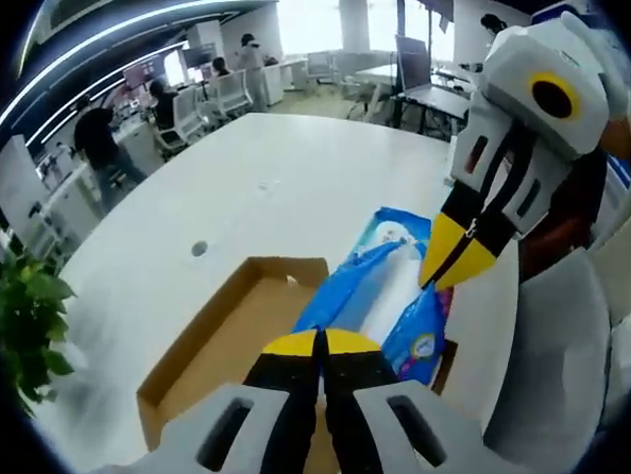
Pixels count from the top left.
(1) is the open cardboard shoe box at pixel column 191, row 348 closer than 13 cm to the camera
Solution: no
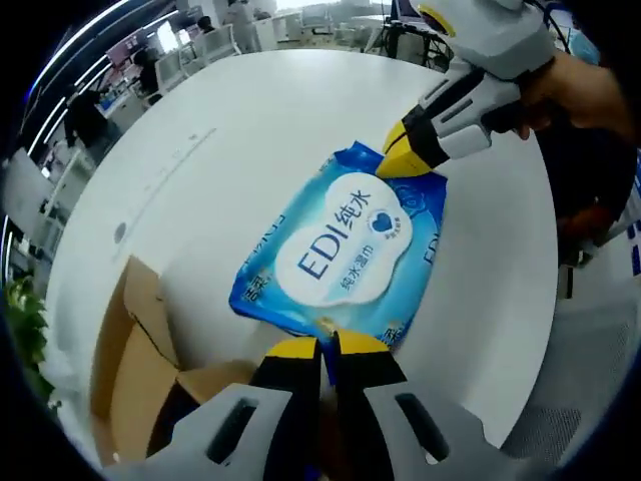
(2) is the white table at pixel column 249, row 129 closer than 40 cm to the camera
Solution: yes
